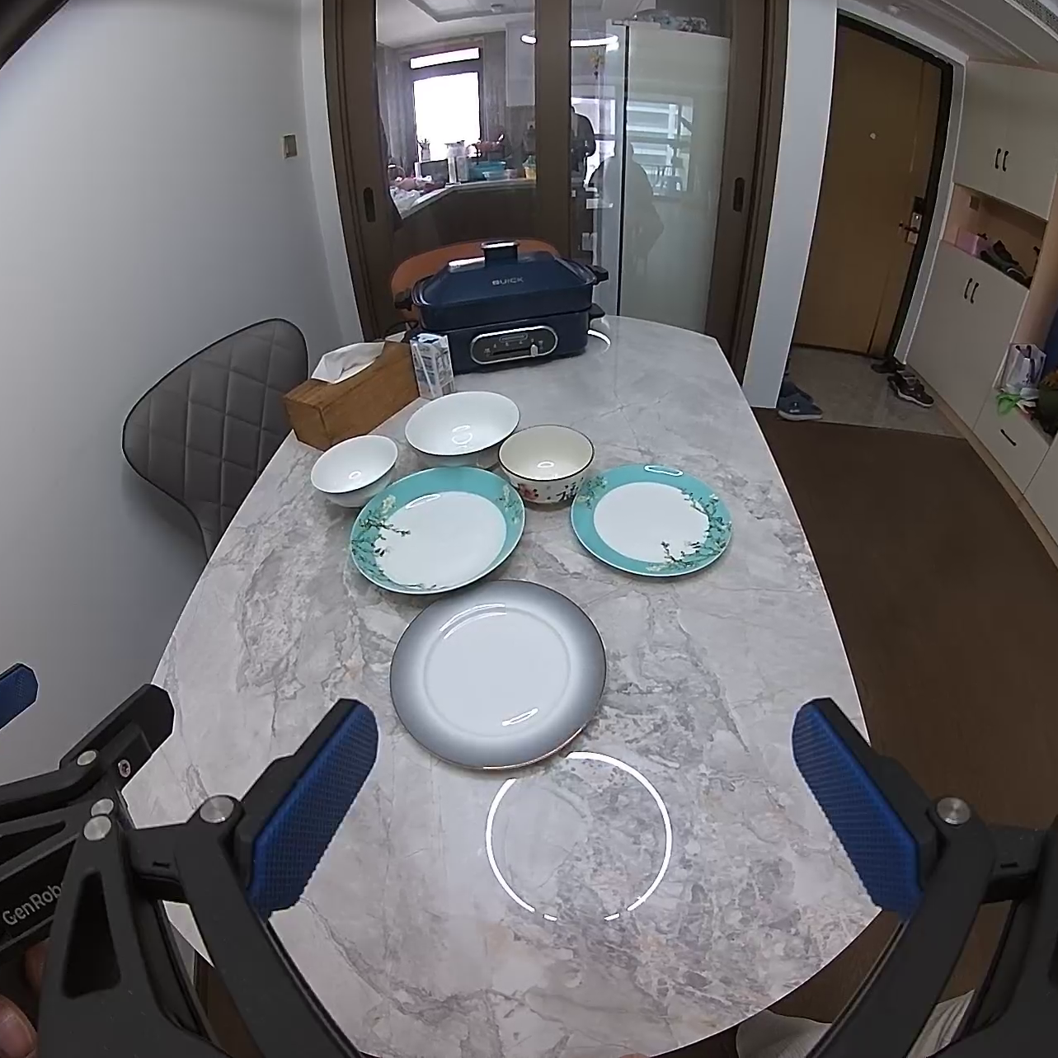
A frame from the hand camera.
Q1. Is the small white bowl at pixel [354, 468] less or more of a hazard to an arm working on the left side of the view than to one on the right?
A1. more

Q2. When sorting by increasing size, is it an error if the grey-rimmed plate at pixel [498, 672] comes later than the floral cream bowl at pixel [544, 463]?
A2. no

